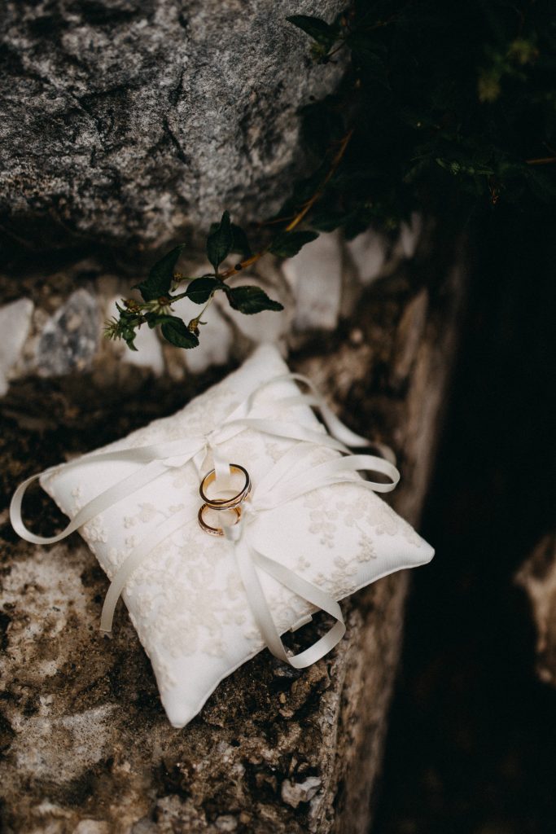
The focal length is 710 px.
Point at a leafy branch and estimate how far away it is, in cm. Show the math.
Pixel: (209, 281)
Edges: (109, 338), (351, 134)
Size in pixels = √((351 - 109)² + (338 - 134)²) = 317 px
Actual size ≈ 13.0 cm
Depth = focal length × actual size / size in pixels = 710 × 13.0 / 317 = 29.1 cm
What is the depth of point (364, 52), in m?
0.276
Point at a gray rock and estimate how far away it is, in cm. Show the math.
Pixel: (317, 283)
Edges: (313, 328), (321, 234)
Size in pixels = √((321 - 313)² + (328 - 234)²) = 94 px
Actual size ≈ 5.3 cm
Depth = focal length × actual size / size in pixels = 710 × 5.3 / 94 = 40.0 cm
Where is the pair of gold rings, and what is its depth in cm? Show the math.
Pixel: (222, 501)
Edges: (203, 529), (242, 466)
Size in pixels = √((242 - 203)² + (529 - 466)²) = 74 px
Actual size ≈ 3.0 cm
Depth = focal length × actual size / size in pixels = 710 × 3.0 / 74 = 28.8 cm
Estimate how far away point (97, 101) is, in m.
0.299
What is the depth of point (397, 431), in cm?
40.0
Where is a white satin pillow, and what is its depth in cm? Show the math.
Pixel: (204, 565)
Edges: (124, 592), (357, 476)
Size in pixels = √((357 - 124)² + (592 - 476)²) = 260 px
Actual size ≈ 10.7 cm
Depth = focal length × actual size / size in pixels = 710 × 10.7 / 260 = 29.2 cm
